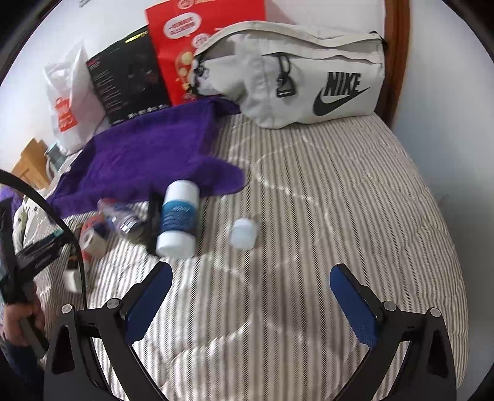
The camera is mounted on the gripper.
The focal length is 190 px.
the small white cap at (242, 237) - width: 0.023 m
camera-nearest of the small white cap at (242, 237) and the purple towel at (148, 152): the small white cap
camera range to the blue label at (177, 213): 0.170 m
